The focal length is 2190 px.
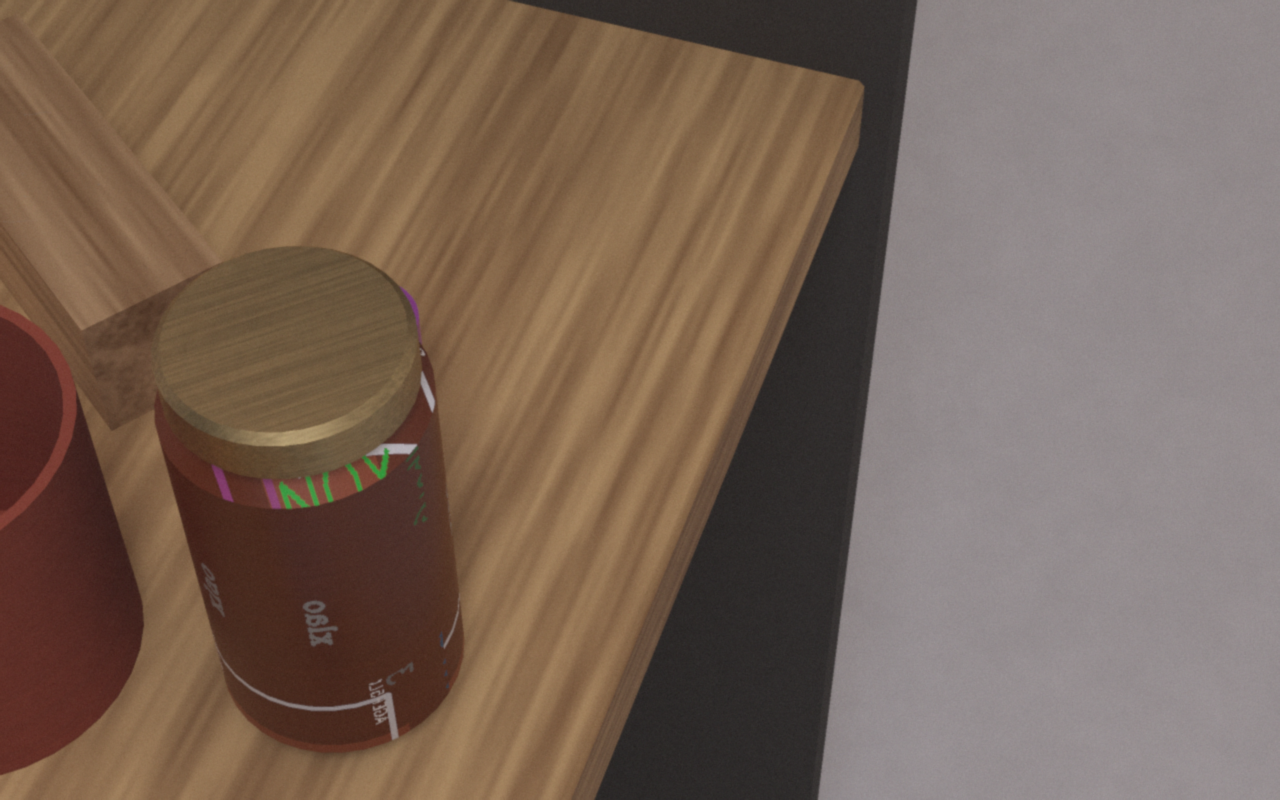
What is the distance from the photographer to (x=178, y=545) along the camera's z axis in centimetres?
58.1

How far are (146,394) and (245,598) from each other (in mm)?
135

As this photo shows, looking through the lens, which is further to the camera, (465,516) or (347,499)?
(465,516)

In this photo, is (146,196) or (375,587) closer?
(375,587)

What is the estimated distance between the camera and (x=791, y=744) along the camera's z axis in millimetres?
1014

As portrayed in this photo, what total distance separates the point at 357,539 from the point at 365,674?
0.052 m

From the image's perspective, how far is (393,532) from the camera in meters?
0.478

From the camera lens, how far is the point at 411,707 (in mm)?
531

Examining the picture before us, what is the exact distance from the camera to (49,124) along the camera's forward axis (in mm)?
623

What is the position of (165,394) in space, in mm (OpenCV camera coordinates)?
(-98, -1, 453)

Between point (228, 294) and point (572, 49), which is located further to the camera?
point (572, 49)

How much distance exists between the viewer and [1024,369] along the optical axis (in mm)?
1506

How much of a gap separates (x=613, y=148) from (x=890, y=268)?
0.909m

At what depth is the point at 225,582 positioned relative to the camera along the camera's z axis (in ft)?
1.599

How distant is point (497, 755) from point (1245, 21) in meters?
1.359

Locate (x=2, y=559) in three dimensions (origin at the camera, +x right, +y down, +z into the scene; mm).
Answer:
(-141, 35, 483)

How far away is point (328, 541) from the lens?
0.468 meters

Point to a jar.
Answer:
[312,493]
